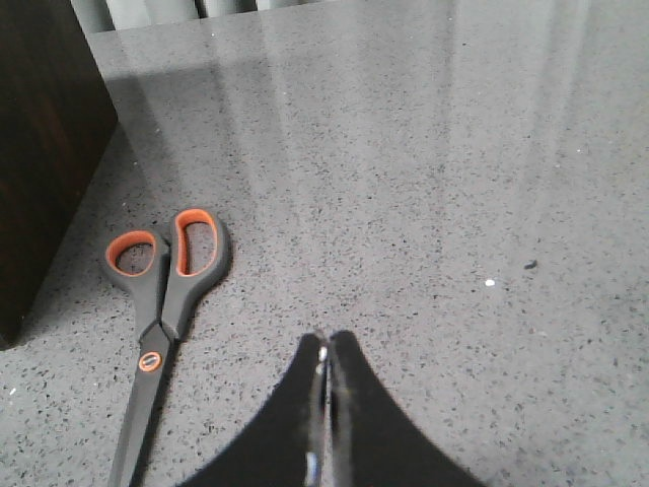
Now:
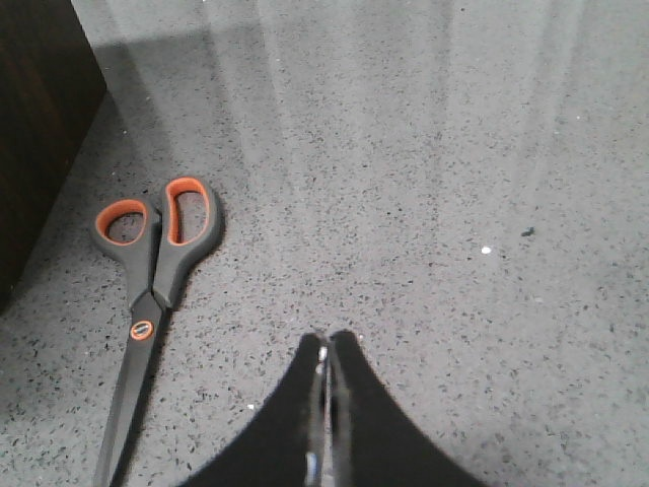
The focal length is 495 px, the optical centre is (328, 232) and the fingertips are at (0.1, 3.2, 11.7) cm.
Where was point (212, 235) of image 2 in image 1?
[220, 266]
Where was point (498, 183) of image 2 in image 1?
[500, 215]
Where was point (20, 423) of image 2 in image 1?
[29, 455]
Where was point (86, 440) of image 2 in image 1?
[94, 473]
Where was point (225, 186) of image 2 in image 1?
[233, 217]
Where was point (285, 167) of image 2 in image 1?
[291, 199]
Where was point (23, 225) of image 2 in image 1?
[35, 256]
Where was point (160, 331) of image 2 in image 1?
[168, 362]
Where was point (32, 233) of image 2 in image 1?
[44, 265]
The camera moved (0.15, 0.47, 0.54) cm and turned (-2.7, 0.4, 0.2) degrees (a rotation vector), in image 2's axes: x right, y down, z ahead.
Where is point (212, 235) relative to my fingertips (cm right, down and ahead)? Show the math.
In image 1: (220, 266)
Lens distortion: small
Corrected for the turn = (220, 266) rotated by (2.7, -0.4, -0.2) degrees = (217, 243)
Shift in y = 243 - 235 = 8 px, too small to triangulate
Depth by eye: about 28.7 cm
Right of the camera = (x - centre x) * depth / focal length = (212 - 328) * 28.7 / 495 = -6.7 cm
Down from the camera = (y - centre y) * depth / focal length = (235 - 232) * 28.7 / 495 = 0.2 cm
From the fingertips = (right, down, depth) - fingertips = (-6.7, 0.2, 28.7) - (0.1, 3.2, 11.7) = (-6.8, -3.0, 17.0) cm
Between the fingers? no
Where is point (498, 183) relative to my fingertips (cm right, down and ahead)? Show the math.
In image 1: (500, 215)
Lens distortion: small
Corrected for the turn = (500, 215) rotated by (2.7, -0.4, -0.2) degrees = (497, 191)
Shift in y = 191 - 183 = 8 px, too small to triangulate
Depth by eye: about 30.8 cm
Right of the camera = (x - centre x) * depth / focal length = (498 - 328) * 30.8 / 495 = 10.6 cm
Down from the camera = (y - centre y) * depth / focal length = (183 - 232) * 30.8 / 495 = -3.0 cm
From the fingertips = (right, down, depth) - fingertips = (10.6, -3.0, 30.8) - (0.1, 3.2, 11.7) = (10.5, -6.2, 19.1) cm
Between the fingers? no
